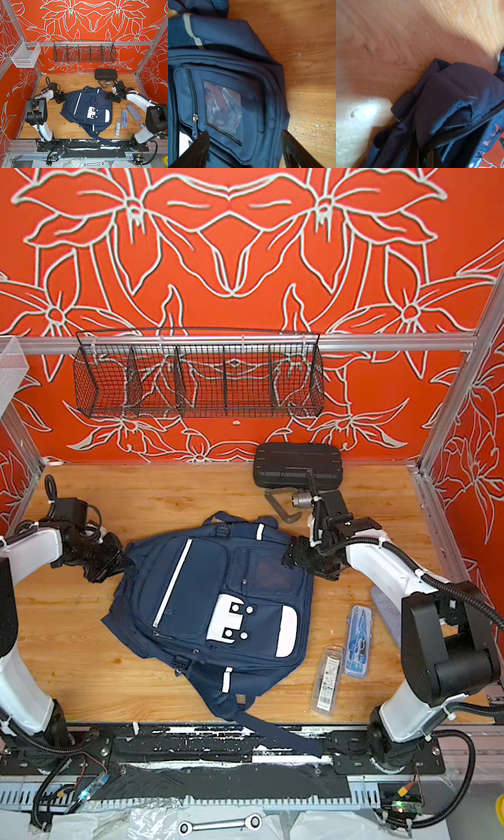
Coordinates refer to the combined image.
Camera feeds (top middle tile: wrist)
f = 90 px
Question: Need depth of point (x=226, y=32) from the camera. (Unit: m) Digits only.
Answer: 0.113

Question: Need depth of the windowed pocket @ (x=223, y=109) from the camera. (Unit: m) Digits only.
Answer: 0.145

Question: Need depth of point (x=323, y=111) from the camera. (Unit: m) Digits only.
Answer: 0.143

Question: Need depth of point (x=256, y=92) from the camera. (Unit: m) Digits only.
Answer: 0.122

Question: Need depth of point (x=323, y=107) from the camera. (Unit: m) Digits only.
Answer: 0.143

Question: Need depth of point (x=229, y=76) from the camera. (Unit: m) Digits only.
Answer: 0.126

